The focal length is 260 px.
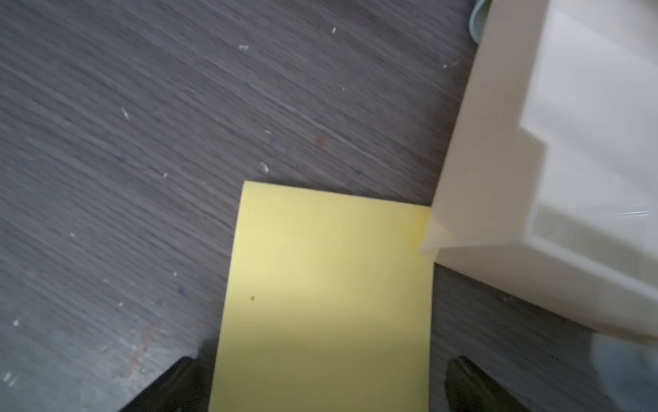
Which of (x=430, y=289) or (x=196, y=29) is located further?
(x=196, y=29)

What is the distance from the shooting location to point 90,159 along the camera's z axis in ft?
0.345

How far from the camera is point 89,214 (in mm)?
101

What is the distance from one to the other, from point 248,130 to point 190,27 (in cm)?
5.1

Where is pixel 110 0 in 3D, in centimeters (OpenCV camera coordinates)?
(-9.5, -8.4, 11.9)

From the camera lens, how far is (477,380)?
7.4 centimetres

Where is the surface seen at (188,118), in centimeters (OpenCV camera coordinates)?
(-5.9, -3.4, 11.2)

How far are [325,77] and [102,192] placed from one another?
101 millimetres

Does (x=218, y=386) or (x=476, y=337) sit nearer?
(x=218, y=386)

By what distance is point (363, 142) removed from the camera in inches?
4.56

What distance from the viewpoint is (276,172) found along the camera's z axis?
110 mm

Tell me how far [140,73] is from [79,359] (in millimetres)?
106

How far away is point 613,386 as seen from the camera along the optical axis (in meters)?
0.105

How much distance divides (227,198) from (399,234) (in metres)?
0.069

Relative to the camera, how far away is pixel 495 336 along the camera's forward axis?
4.09 inches

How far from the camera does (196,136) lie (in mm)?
110

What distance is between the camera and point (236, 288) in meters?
0.089

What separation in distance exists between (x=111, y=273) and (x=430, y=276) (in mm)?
119

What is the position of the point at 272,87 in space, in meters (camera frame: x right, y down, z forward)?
(-0.025, -0.048, 0.117)

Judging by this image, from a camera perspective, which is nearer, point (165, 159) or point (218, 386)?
point (218, 386)

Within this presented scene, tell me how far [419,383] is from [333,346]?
3.2 cm
